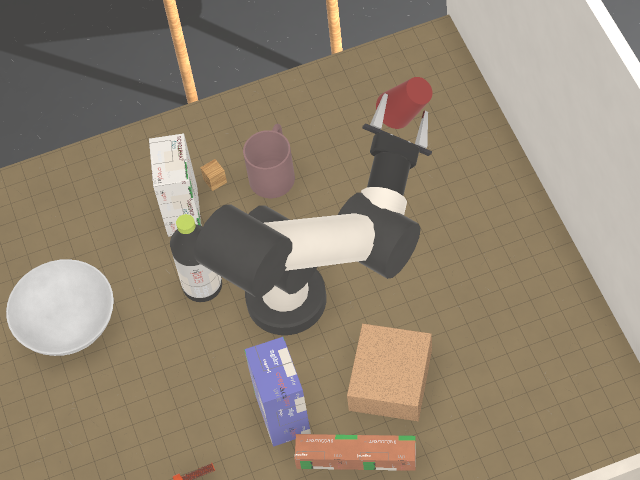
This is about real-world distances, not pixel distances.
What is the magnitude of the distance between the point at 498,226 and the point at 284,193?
384 millimetres

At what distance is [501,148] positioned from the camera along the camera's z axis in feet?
9.416

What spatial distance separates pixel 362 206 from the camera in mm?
2634

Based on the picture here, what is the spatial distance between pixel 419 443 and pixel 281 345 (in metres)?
0.285

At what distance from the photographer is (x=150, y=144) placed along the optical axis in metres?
2.730

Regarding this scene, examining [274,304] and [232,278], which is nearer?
[232,278]

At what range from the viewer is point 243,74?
4.147 metres

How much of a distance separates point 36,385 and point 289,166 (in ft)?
1.890

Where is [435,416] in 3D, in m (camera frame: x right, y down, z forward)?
(0.188, 0.287, 2.607)

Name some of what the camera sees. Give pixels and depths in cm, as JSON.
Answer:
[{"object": "block", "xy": [213, 174], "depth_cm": 283.9}]

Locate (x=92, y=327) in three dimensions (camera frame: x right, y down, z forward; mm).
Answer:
(-388, 149, 2732)

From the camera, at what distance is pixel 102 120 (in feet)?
13.461

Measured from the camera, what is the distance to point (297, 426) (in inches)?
101.04

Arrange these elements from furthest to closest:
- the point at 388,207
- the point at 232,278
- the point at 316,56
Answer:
the point at 316,56, the point at 388,207, the point at 232,278

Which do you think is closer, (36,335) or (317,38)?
(36,335)

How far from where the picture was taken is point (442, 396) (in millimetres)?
2624

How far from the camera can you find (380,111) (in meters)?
2.725

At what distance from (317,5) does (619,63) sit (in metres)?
2.094
